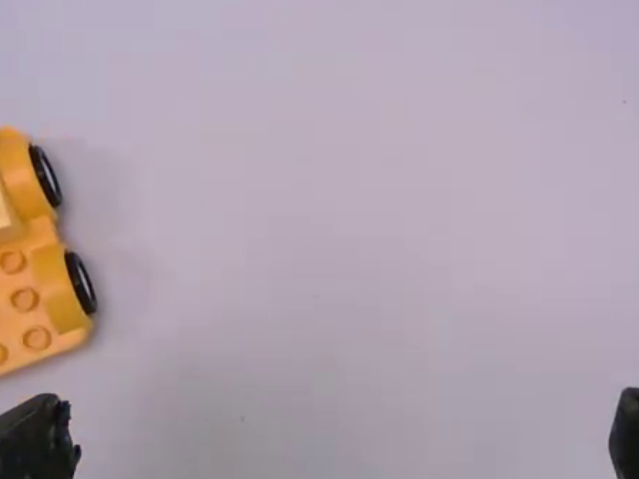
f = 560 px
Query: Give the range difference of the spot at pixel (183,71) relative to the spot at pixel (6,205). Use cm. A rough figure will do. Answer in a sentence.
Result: The extra depth of the spot at pixel (183,71) over the spot at pixel (6,205) is 6 cm.
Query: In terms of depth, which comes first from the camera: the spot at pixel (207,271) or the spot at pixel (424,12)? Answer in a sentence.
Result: Weighing the spot at pixel (207,271) against the spot at pixel (424,12) for camera distance, the nearer is the spot at pixel (207,271).
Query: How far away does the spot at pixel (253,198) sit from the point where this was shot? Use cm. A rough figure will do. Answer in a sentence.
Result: The camera sees the spot at pixel (253,198) at a depth of 26 cm.
